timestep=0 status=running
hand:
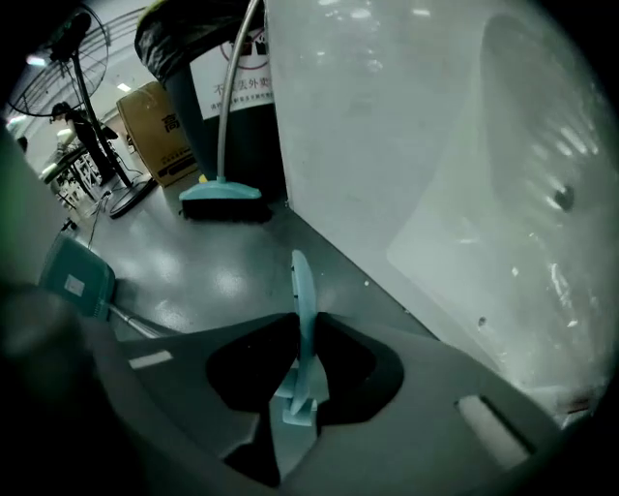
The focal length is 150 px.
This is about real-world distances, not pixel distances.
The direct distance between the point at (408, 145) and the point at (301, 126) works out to 16.1cm.
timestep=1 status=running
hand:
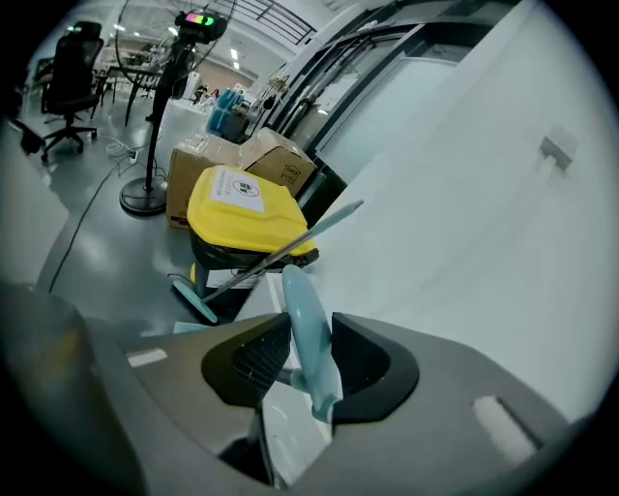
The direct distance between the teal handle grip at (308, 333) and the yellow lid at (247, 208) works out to 34.8cm.
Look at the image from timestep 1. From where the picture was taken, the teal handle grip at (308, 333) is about 10.0cm away.
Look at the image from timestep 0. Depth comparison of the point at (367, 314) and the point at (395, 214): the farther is the point at (367, 314).
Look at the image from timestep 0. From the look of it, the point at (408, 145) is 10.8cm from the camera.
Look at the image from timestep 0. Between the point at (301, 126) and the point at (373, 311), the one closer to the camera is the point at (301, 126).
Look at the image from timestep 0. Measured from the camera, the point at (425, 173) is 11.1cm away.
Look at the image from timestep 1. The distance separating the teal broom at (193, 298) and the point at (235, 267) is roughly 34.0cm.
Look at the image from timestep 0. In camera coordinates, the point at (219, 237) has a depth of 34.6cm.
